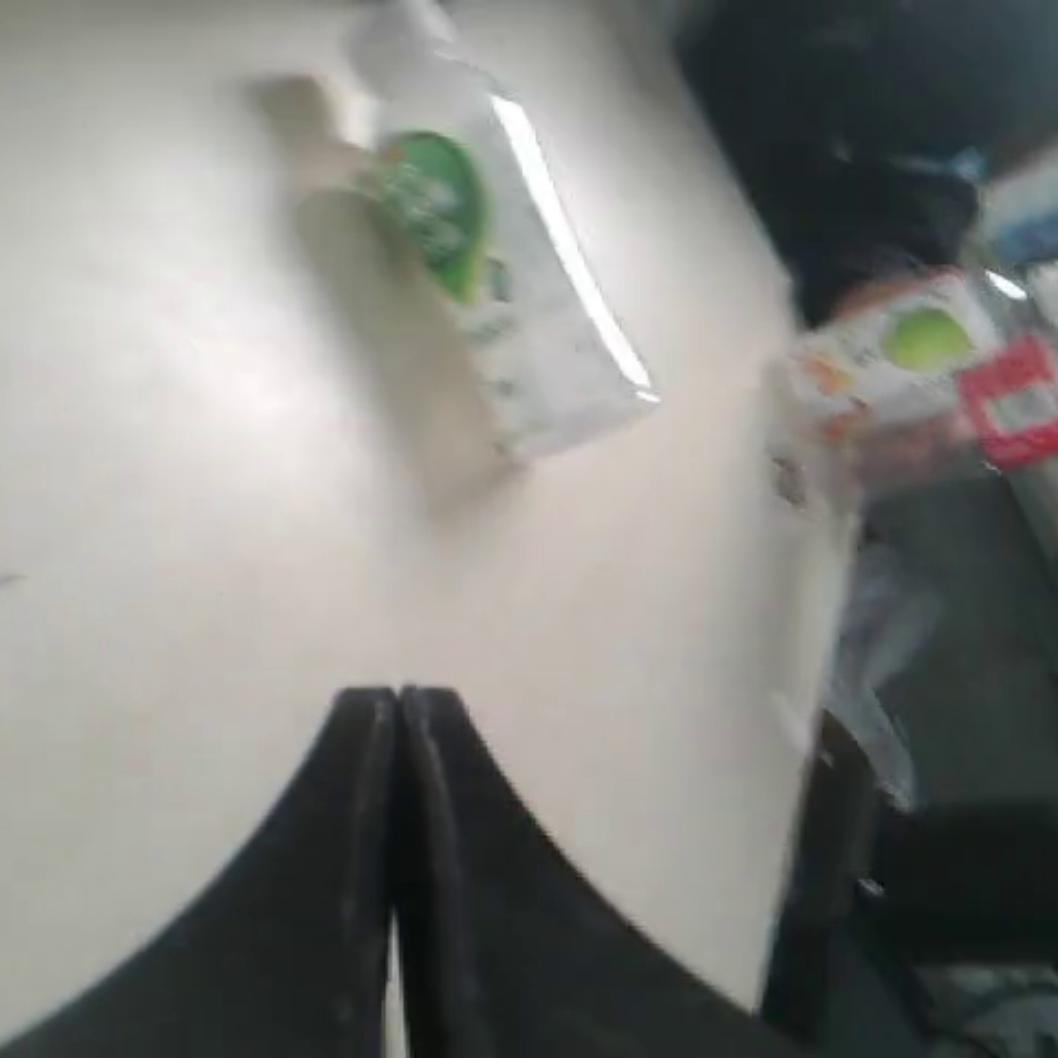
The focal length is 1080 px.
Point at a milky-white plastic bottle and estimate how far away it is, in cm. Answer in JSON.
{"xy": [466, 186], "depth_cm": 40.1}
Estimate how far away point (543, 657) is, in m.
0.421
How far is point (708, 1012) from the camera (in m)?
0.063
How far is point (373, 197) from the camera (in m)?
0.440
